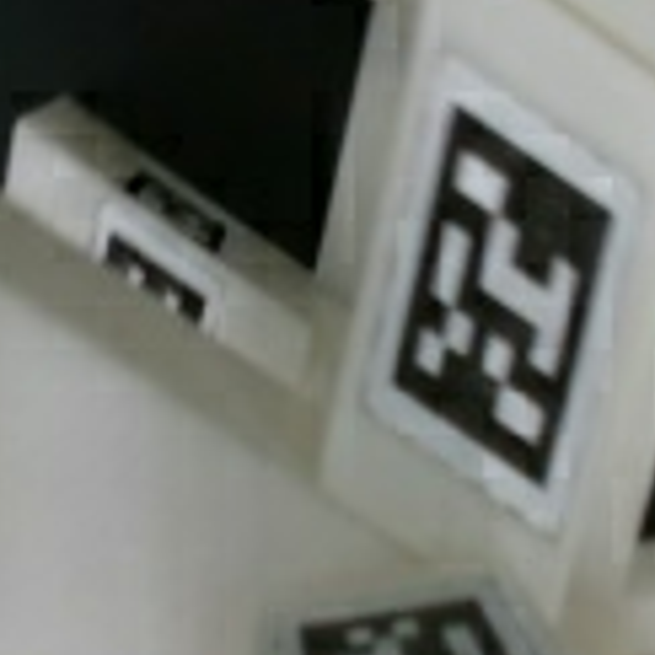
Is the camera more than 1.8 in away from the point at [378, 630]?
Yes.
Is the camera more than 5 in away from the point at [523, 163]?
No.
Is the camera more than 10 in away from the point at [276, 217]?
No.
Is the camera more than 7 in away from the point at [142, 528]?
No.
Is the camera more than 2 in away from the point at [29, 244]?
Yes.
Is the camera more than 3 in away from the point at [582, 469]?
Yes.
